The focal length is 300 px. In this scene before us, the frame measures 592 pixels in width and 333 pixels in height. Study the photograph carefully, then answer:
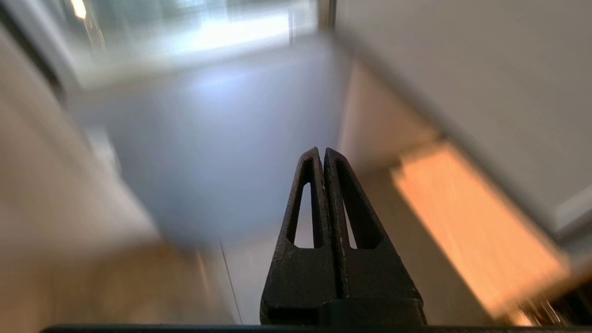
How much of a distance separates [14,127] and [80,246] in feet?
1.76

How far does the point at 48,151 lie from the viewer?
0.69 metres

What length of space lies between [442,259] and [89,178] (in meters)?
1.23

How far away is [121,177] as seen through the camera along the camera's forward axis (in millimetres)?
720

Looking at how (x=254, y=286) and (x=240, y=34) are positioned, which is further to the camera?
(x=254, y=286)

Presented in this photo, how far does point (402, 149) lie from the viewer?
4.208 ft

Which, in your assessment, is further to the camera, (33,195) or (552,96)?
(33,195)

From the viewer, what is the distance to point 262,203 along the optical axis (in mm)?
1059

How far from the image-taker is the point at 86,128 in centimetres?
58.7

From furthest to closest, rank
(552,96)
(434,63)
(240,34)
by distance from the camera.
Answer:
(240,34) > (434,63) > (552,96)

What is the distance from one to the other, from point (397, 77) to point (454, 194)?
3.394 ft

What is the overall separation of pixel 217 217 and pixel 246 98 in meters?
0.49

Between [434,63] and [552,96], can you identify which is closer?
[552,96]

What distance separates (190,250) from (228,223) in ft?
0.68

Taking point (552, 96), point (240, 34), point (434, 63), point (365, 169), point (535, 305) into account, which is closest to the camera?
point (552, 96)

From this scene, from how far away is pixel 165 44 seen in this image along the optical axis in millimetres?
590

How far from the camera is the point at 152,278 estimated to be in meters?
1.11

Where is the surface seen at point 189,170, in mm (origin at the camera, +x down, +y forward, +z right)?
(12, 790, -283)

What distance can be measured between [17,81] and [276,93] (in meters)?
0.50

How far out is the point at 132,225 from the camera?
1017 millimetres

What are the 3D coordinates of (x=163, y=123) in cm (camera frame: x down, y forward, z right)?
(-9.2, 64.6, -28.9)

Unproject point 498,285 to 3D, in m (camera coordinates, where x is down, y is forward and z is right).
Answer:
(0.449, 1.106, 0.756)

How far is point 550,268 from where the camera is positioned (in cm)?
114.3
